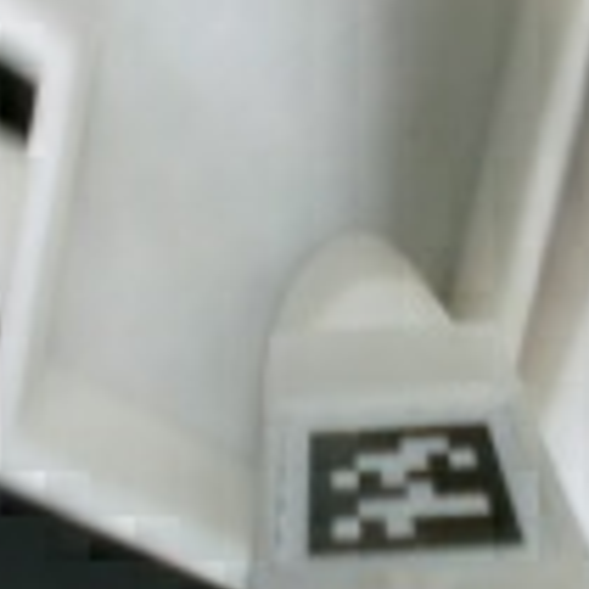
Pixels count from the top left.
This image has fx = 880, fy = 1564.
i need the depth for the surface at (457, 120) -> Depth: 0.152 m.
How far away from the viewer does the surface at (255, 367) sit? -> It's about 0.153 m away.
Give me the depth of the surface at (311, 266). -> Somewhere near 0.152 m.
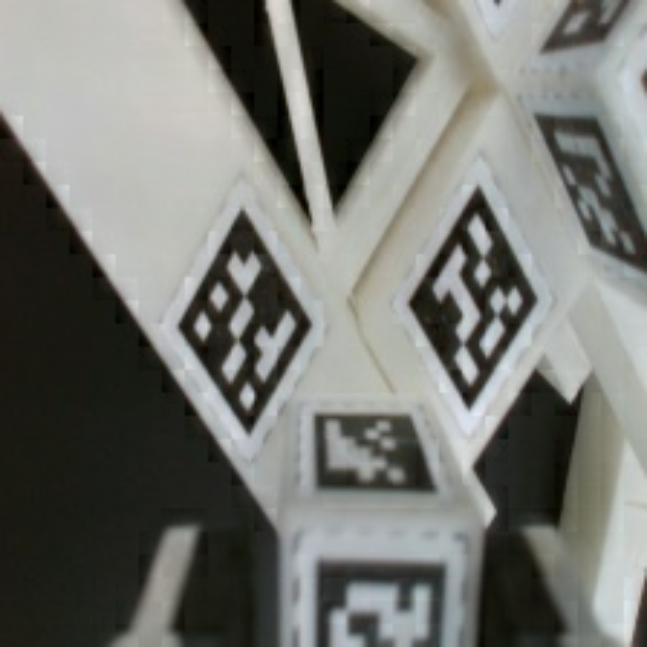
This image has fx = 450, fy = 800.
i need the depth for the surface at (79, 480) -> Depth: 0.194 m.
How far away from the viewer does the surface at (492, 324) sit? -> It's about 0.105 m away.
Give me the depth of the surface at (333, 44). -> Somewhere near 0.174 m.
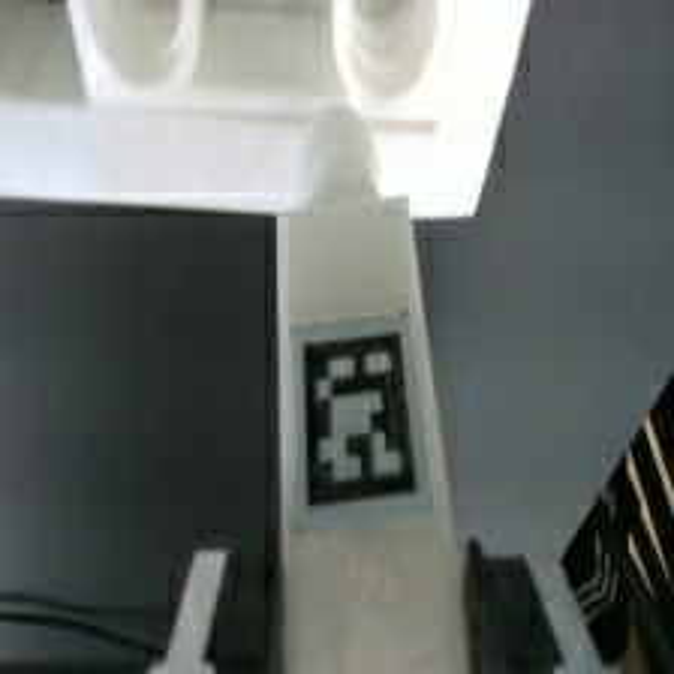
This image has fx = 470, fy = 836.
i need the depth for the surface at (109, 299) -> Depth: 0.210 m.
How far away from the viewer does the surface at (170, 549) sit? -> It's about 0.311 m away.
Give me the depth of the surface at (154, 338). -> Somewhere near 0.223 m.
